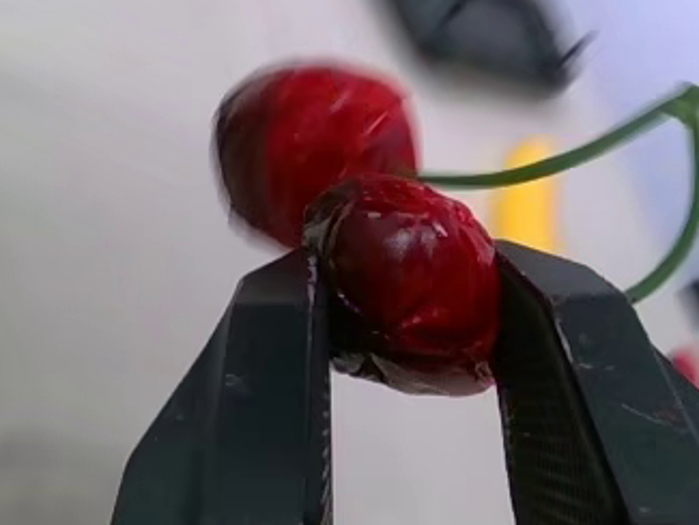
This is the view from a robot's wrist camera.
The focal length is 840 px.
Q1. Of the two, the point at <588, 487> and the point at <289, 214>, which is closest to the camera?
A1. the point at <588, 487>

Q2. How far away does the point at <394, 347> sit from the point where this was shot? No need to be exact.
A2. 3 inches

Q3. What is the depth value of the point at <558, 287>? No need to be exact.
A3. 3 inches

